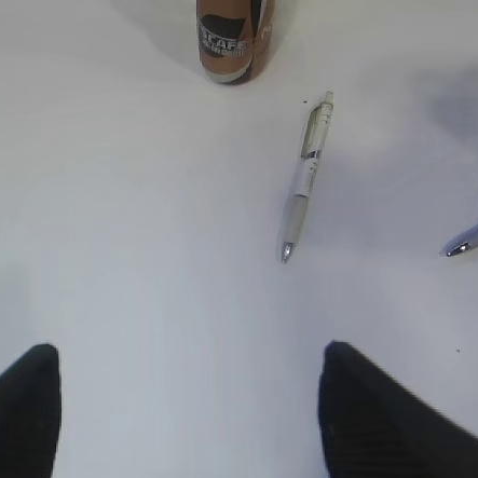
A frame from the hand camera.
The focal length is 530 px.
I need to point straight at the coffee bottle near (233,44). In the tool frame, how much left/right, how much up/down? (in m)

Right 0.035m / up 0.067m.

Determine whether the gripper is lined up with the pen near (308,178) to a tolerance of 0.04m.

No.

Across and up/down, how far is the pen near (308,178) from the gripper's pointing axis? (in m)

Right 0.096m / down 0.030m.

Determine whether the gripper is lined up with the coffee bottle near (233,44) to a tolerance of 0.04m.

No.

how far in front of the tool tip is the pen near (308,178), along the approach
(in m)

0.303m.

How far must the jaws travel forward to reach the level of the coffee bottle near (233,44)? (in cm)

31.5cm.

